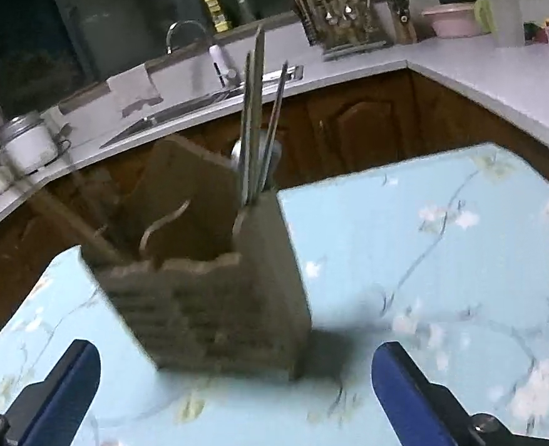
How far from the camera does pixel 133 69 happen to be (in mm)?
1681

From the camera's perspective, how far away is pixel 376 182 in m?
0.518

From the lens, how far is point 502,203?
15.31 inches

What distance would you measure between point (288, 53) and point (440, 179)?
1343 millimetres

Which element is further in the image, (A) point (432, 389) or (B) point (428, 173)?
(B) point (428, 173)

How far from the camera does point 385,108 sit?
118.4 centimetres

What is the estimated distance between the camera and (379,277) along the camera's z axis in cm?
35.5

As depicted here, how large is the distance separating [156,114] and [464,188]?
1613 millimetres

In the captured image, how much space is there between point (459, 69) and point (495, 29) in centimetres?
31.1

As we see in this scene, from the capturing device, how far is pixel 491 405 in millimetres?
202

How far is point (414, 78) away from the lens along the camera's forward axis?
1.083m

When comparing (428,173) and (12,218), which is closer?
(428,173)

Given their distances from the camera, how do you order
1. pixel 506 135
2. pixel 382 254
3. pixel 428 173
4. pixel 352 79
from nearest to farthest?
pixel 382 254, pixel 428 173, pixel 506 135, pixel 352 79

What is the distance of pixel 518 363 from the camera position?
22.1cm

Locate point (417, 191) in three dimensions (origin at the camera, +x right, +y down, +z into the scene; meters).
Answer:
(0.184, -0.041, 0.469)

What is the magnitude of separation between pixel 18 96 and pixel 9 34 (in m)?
0.420

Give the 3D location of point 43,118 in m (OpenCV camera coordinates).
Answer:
(-1.234, -0.588, 1.766)

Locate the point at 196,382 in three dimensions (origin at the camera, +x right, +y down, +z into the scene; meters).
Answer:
(-0.064, 0.136, 0.304)

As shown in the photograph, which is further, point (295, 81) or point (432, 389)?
point (295, 81)

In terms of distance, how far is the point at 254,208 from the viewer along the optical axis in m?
0.240

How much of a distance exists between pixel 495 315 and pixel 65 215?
0.347 meters

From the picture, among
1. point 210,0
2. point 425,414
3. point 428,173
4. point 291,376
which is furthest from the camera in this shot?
point 210,0

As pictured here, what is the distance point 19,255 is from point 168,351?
1.210 meters
